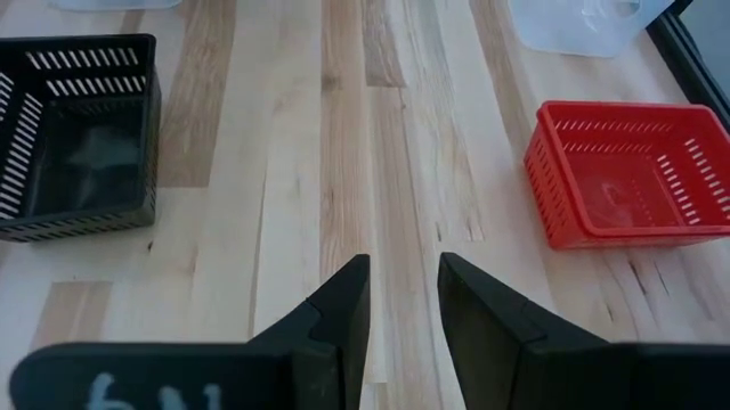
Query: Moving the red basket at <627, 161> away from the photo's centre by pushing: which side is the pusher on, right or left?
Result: left
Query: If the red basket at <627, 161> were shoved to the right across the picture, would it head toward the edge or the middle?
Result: the edge
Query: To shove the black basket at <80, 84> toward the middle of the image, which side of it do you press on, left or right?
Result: left
